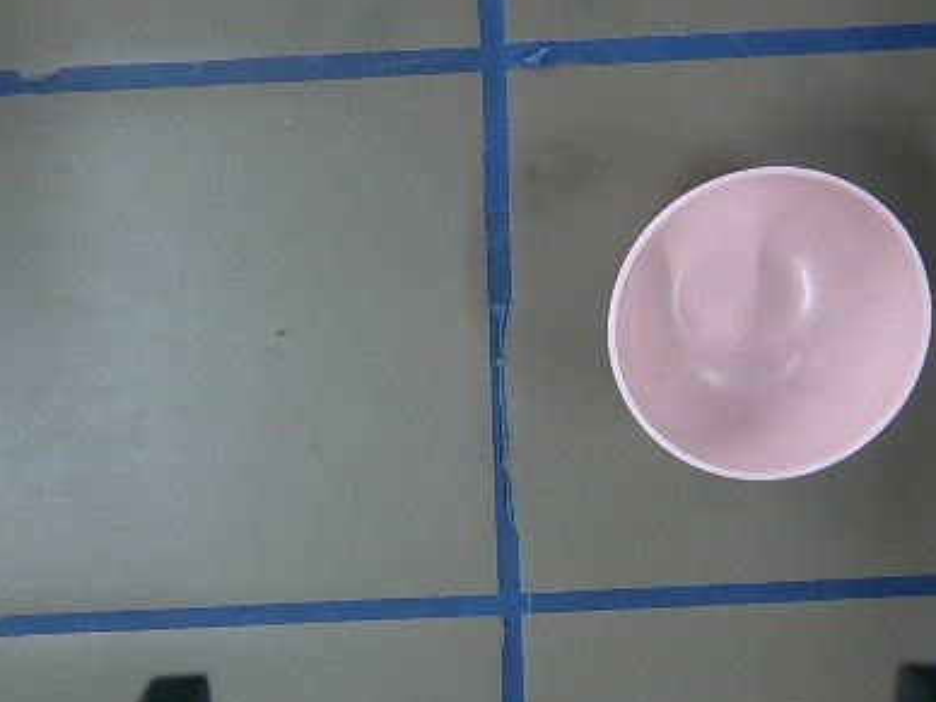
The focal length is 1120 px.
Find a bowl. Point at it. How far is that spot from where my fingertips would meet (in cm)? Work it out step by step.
Where the fingertips would meet: pixel (546, 696), depth ≈ 16.0 cm
Bowl: pixel (773, 295), depth ≈ 46.3 cm
Ahead = object depth − fingertip depth = 46.3 − 16.0 = 30.3 cm
Right of the fingertips ≈ 11.7 cm
Down from the fingertips ≈ -5.7 cm
Straight-line distance = √(ahead² + right² + down²) = √(30.3² + 11.7² + (-5.7)²) = 33.0 cm
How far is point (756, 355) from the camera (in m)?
0.467
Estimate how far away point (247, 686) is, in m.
0.503
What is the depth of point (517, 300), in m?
0.468
